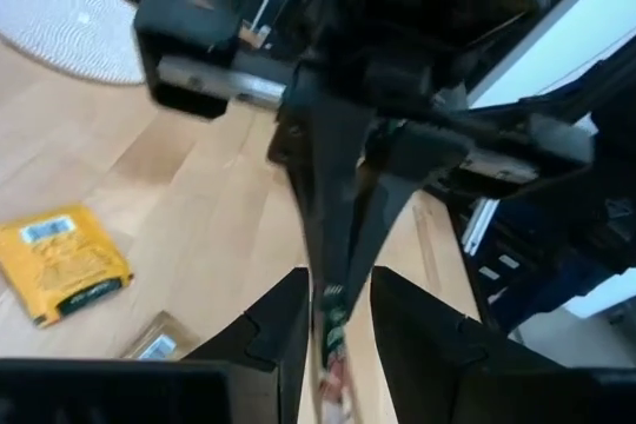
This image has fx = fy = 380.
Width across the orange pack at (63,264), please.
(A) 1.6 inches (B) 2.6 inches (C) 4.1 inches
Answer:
(B) 2.6 inches
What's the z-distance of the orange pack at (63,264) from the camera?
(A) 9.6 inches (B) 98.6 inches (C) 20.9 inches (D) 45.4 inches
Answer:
(A) 9.6 inches
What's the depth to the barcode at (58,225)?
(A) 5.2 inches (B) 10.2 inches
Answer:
(B) 10.2 inches
